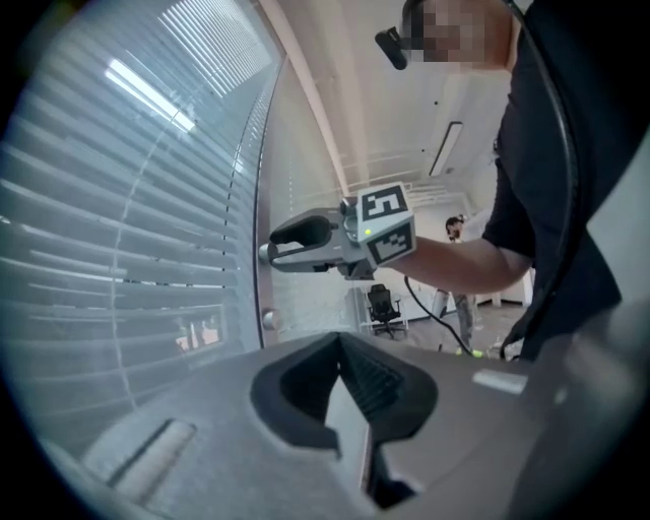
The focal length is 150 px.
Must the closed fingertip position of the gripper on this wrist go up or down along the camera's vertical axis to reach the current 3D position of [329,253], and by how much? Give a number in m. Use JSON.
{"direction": "up", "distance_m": 0.059}

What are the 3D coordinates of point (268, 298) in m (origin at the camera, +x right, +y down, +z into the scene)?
(-0.090, 0.059, 0.213)

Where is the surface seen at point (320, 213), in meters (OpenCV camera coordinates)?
(-0.015, -0.068, 0.230)

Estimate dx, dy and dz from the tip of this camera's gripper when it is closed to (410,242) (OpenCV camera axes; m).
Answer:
(0.085, -0.072, 0.056)

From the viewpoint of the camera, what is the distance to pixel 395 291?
9.689ft

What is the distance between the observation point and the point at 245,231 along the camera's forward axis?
0.21m

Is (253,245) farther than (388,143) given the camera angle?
No

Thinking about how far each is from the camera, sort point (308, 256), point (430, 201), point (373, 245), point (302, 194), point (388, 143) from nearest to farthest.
point (373, 245) < point (308, 256) < point (302, 194) < point (388, 143) < point (430, 201)

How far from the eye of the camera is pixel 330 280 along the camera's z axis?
2.063 ft

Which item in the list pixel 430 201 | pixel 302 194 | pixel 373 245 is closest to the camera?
pixel 373 245

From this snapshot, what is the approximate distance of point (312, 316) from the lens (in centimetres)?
39.7

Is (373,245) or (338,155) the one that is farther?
(338,155)

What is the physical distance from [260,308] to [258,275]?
4.6 centimetres

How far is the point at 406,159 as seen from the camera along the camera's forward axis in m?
2.41

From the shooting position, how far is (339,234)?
0.667ft

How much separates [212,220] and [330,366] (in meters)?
0.21

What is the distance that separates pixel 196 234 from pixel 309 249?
13.9 centimetres

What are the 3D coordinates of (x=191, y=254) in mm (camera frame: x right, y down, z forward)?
(-153, -4, 135)

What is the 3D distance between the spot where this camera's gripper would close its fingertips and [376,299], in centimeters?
287.9

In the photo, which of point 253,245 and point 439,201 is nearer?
point 253,245

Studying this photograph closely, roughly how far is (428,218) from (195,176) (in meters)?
3.77

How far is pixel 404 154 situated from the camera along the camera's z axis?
7.545 ft

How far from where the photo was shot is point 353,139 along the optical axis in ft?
6.62

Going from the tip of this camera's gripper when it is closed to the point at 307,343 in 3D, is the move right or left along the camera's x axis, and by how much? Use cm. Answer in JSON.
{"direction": "left", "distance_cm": 2.2}

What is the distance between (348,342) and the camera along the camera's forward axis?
9.0cm

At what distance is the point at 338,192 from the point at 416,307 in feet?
9.07

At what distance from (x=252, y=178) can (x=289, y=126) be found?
0.38m
